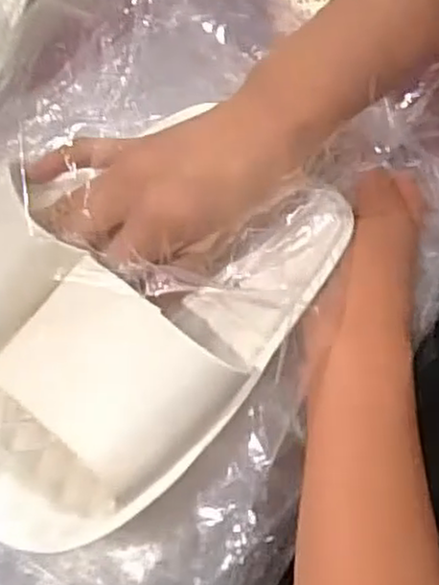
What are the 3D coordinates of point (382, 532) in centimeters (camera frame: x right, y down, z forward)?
(7.3, 10.5, 33.1)

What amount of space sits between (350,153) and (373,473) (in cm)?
16.9

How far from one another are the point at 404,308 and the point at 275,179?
0.098 m

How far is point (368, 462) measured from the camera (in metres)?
0.347

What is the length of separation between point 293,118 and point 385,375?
136mm

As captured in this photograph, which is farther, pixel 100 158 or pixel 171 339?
pixel 100 158

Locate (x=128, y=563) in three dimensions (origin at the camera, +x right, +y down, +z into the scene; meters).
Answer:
(-0.043, 0.129, 0.376)

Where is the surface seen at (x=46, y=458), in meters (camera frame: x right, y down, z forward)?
(-0.076, 0.073, 0.343)

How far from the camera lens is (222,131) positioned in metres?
0.347

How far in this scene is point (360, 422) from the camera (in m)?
0.355

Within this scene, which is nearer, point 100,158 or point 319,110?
point 319,110

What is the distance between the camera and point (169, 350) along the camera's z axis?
0.327 meters

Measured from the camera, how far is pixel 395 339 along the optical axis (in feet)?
1.215

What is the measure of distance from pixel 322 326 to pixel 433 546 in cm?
11.2

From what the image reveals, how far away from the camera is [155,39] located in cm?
50.0

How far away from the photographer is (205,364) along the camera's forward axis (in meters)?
0.331

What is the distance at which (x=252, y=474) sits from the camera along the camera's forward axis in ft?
1.230

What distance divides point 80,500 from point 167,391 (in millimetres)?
59

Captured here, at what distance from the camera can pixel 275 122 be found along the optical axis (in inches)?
13.51

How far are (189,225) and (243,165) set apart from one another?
39 mm
